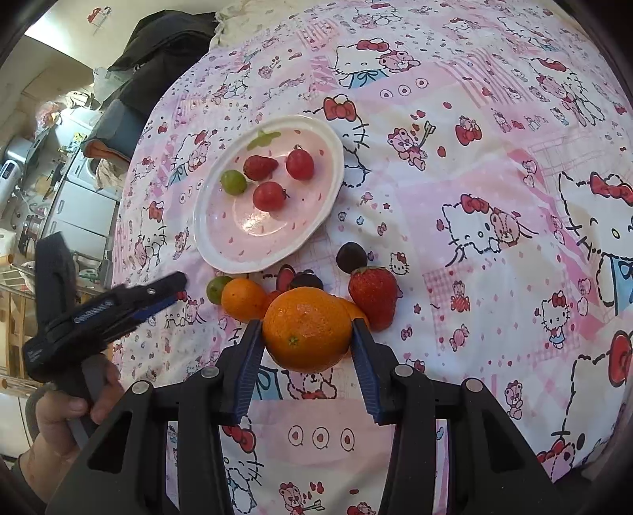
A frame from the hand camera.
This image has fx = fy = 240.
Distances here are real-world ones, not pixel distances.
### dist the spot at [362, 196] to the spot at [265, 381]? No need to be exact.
Approx. 17cm

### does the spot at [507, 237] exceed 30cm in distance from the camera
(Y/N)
N

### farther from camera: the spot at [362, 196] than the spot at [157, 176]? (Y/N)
N

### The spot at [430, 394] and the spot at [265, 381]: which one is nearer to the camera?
The spot at [430, 394]

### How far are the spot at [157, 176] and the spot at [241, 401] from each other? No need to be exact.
Approx. 45cm

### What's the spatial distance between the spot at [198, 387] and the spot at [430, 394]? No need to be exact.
Approx. 7cm

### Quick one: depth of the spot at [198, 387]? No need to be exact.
Approx. 7cm

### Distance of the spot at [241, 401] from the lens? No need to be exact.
Approx. 7cm

